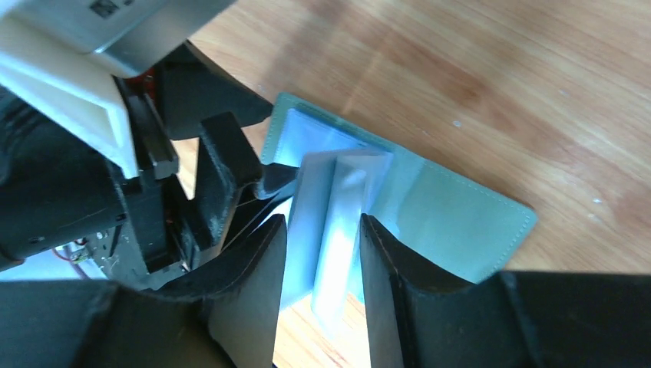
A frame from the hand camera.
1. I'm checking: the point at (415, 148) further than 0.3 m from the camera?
No
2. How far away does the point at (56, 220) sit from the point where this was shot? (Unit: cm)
Around 10.1 cm
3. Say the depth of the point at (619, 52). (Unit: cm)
Around 13.0 cm
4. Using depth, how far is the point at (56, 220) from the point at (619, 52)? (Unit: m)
Around 0.213 m
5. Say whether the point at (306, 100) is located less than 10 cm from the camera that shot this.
No
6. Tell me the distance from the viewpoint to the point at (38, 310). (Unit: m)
Around 0.032 m
